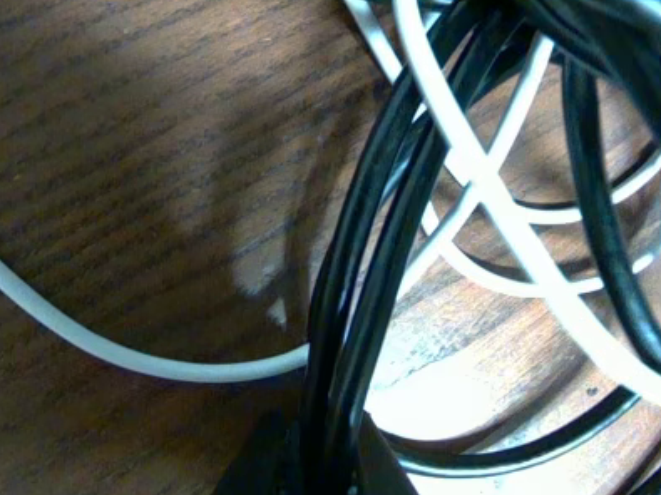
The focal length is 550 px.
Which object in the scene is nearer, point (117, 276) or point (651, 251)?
point (117, 276)

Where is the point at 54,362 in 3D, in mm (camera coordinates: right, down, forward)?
(-44, 18, 84)

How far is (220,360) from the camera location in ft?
0.305

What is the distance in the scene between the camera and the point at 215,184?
3.53 inches

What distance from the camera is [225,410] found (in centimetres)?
9.4

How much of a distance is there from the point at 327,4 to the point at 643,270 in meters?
0.090

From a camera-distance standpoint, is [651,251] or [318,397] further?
[651,251]

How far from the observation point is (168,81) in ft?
0.281

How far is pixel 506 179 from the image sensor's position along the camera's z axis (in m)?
0.109

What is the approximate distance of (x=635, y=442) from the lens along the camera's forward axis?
0.128 m

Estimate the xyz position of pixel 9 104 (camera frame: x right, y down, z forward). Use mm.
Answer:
(-48, -21, 78)

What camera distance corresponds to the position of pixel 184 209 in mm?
88

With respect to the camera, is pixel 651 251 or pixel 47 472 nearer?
pixel 47 472

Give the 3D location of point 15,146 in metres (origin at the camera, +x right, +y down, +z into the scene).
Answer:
(-0.047, -0.015, 0.079)

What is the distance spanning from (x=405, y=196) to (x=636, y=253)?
0.070 meters

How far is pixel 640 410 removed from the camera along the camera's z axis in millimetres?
127

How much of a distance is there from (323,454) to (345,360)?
1.4cm

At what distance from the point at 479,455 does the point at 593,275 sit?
4.5 cm

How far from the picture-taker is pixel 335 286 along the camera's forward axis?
8.4 centimetres

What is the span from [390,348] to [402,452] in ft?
0.067

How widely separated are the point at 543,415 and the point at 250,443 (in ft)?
0.232
